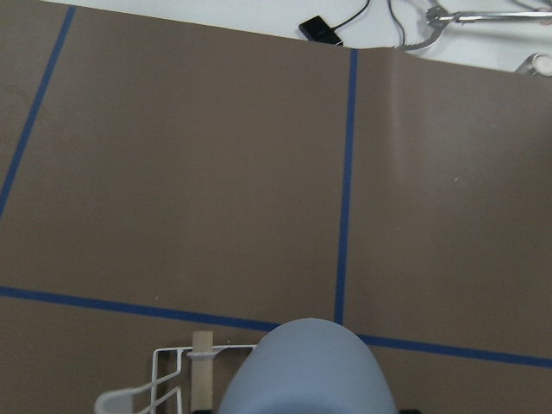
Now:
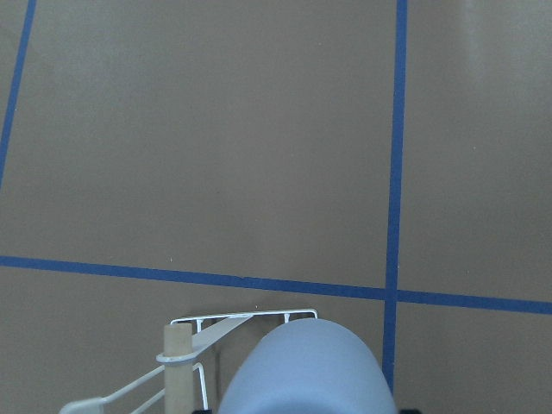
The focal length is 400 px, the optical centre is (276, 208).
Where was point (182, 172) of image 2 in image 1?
[172, 225]
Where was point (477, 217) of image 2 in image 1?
[400, 279]
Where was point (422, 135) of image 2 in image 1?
[362, 215]
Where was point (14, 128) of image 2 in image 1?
[18, 173]
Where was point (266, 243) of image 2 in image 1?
[240, 290]
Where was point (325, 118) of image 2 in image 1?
[292, 195]
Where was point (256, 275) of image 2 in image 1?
[229, 316]
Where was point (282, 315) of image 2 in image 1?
[249, 350]
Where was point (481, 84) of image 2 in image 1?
[404, 183]
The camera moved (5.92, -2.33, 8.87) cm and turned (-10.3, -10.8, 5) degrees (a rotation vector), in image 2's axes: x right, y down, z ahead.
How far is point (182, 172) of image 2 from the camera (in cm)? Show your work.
Match in image 1: (172, 225)
Lens distortion: small
With the camera's turn undone = (172, 225) rotated by (10.3, 10.8, -5) degrees = (248, 159)
Parallax in x = 248 − 182 = 66 px
Pixels from centre = 248 − 276 = -28 px
Depth = (focal length × move right − pixels from centre × move ahead) ÷ parallax = (400 × 5.92 − (-28) × 8.87) ÷ 66 = (2368 − (-248.36)) ÷ 66 = 2616.36 ÷ 66 = 39.6 cm
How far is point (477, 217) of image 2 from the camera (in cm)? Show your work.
Match in image 1: (400, 279)
Lens distortion: small
With the camera's turn undone = (400, 279) rotated by (10.3, 10.8, -5) degrees = (490, 194)
Parallax in y = 194 − 217 = -23 px
Pixels from centre = 194 − 208 = -14 px
Depth = (focal length × move down − pixels from centre × move ahead) ÷ parallax = (400 × (-2.33) − (-14) × 8.87) ÷ (-23) = (-932 − (-124.18)) ÷ (-23) = -807.82 ÷ (-23) = 35.1 cm
